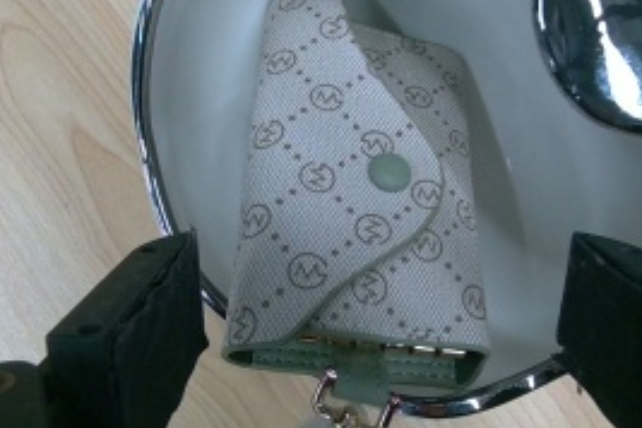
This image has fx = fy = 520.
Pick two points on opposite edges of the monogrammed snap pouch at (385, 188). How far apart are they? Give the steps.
True span ~ 5.9 cm
Edge pixels: (249, 171), (471, 199)
Span in pixels = sqrt((471 - 249)**2 + (199 - 171)**2) = 224 px
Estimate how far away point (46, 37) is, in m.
0.185
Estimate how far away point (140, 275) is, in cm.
8.1
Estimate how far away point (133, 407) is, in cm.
6.9
